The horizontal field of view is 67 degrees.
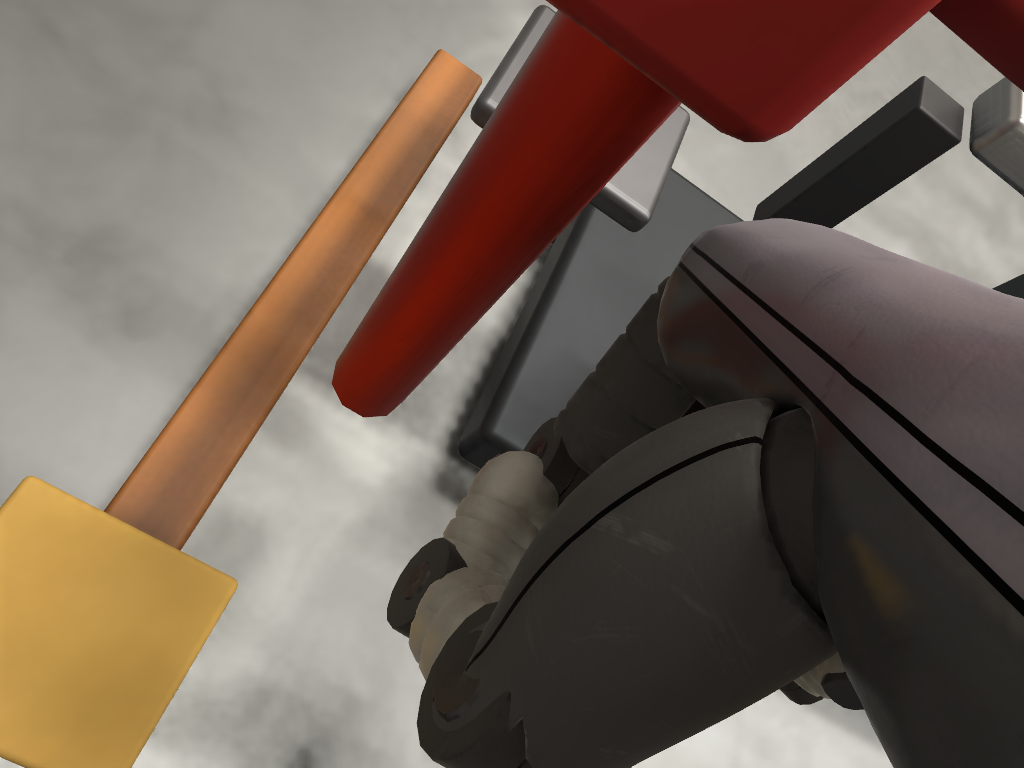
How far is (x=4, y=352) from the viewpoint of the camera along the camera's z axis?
0.723 feet

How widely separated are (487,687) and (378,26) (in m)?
0.305

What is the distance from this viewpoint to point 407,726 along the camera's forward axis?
0.232 metres

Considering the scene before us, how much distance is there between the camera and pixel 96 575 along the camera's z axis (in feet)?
0.611

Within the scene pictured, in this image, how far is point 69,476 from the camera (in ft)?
0.710

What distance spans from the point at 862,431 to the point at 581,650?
0.119 feet

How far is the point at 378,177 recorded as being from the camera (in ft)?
0.916

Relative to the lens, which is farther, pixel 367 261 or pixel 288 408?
pixel 367 261

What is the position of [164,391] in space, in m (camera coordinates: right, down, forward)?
(-0.106, 0.002, 0.235)

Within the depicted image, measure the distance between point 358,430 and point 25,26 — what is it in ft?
0.575

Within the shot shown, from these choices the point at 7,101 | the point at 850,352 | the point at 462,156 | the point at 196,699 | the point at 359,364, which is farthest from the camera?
the point at 462,156

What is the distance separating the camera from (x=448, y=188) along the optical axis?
0.129 meters

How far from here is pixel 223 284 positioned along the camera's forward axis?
0.255 meters

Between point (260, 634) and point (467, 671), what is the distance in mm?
150

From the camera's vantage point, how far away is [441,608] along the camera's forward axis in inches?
4.49

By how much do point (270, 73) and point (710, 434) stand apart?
0.272 metres

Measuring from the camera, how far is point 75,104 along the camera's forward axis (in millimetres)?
255

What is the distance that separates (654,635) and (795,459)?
22 millimetres

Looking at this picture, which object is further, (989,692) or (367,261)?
(367,261)

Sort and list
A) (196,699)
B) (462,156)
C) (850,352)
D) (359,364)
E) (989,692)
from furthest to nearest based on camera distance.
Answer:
(462,156) > (196,699) > (359,364) > (850,352) > (989,692)

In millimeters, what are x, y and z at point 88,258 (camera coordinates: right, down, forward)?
(-132, -39, 240)

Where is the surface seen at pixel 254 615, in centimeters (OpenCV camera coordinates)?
(-7.5, 6.8, 22.4)

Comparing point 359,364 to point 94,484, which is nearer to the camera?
point 359,364
